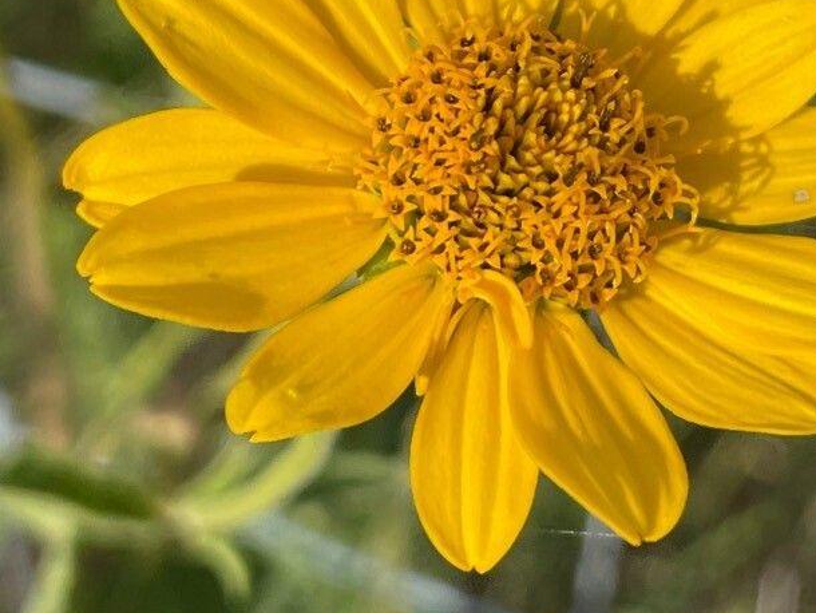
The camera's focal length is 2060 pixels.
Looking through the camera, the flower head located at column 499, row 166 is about 12 cm away.
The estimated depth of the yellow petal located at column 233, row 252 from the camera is 11 cm.
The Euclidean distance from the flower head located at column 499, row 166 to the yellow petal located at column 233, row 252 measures 2 cm.
